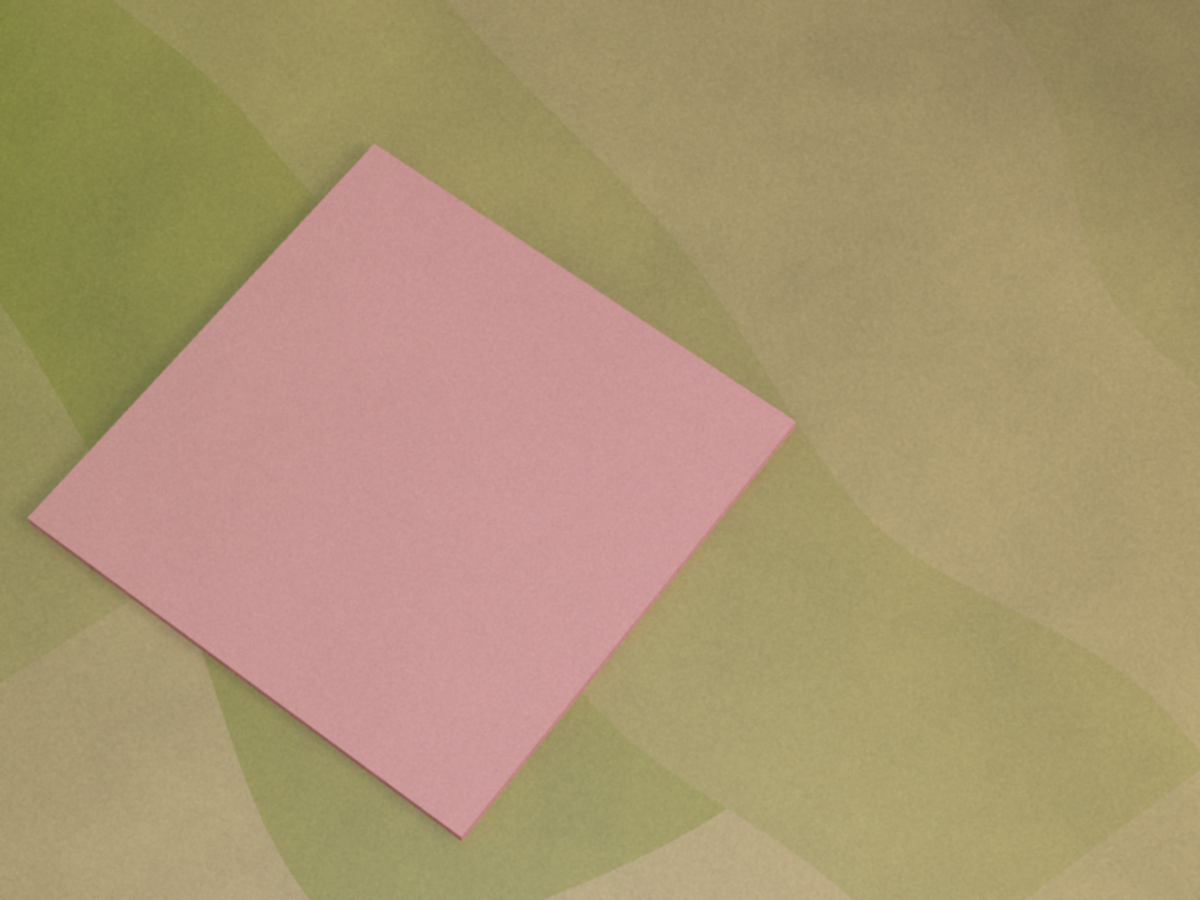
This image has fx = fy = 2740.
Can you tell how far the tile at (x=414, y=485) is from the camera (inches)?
15.9 inches.

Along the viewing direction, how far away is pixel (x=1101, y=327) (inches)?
16.5 inches.

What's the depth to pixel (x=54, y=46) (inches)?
17.4 inches.

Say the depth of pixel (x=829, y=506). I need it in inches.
16.0 inches.

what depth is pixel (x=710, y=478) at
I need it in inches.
16.0 inches.

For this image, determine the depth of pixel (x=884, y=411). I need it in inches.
16.3 inches.

